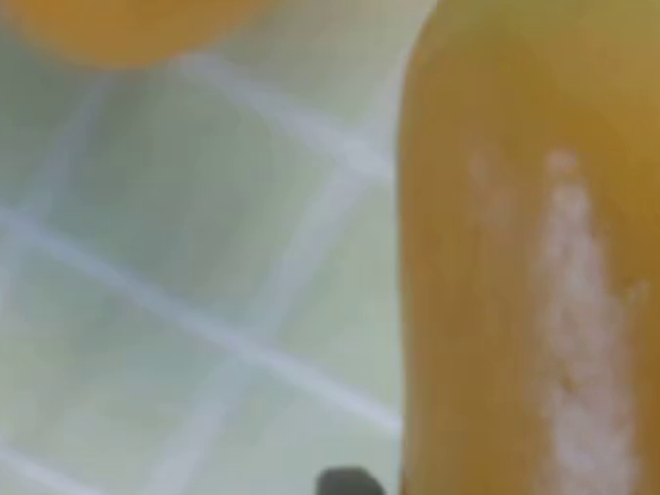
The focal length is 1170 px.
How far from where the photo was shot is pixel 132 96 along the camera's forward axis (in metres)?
0.230

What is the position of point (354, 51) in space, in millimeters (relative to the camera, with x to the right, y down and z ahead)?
(5, -37, 229)

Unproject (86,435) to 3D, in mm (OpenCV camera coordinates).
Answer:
(-50, 39, 239)

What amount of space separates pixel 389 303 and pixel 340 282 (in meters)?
0.011

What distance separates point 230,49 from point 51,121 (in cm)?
3.7

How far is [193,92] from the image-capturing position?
0.756 feet

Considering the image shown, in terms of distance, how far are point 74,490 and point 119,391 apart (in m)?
0.024

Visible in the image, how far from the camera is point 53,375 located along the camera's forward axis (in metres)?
0.237

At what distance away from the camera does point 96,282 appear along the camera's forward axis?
0.235m

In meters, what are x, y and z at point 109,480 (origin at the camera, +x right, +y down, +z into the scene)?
(-0.046, 0.048, 0.240)

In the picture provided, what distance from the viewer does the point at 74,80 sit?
0.752 feet

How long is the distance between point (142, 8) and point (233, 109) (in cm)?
5.3

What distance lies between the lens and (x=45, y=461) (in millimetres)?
239

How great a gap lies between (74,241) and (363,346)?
6.2cm

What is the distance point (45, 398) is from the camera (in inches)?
9.36

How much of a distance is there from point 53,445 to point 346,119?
8.9cm

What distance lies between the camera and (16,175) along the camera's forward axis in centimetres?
23.0

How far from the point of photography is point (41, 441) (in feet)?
0.784
